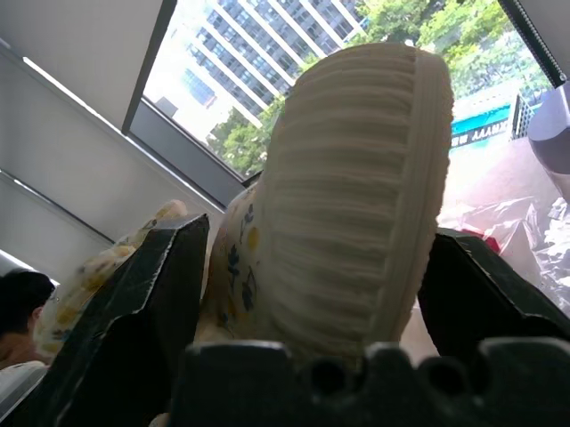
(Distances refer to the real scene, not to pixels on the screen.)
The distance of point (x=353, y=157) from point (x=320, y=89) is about 1.8 cm.
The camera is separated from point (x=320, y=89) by 7.1 cm.
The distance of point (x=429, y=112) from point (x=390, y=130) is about 0.8 cm.
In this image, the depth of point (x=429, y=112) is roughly 6.4 cm.
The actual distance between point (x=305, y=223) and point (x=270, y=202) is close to 1.3 cm.
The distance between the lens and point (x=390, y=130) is 6.3 cm.
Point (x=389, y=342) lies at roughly 6.3 cm from the camera.
